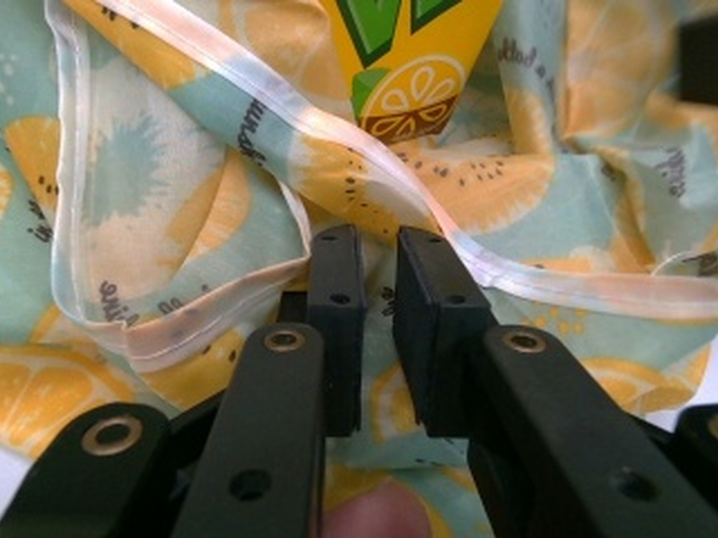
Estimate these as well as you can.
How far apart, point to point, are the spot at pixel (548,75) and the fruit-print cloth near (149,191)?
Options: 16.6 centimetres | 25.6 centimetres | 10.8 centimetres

10.8 centimetres

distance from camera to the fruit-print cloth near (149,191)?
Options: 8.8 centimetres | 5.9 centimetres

8.8 centimetres

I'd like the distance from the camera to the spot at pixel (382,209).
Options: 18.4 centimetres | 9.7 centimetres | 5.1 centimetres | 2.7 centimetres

9.7 centimetres

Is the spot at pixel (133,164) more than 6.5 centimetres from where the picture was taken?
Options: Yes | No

Yes

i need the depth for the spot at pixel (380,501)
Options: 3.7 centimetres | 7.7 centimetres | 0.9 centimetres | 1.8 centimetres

7.7 centimetres

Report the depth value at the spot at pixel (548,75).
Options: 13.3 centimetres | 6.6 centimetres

13.3 centimetres

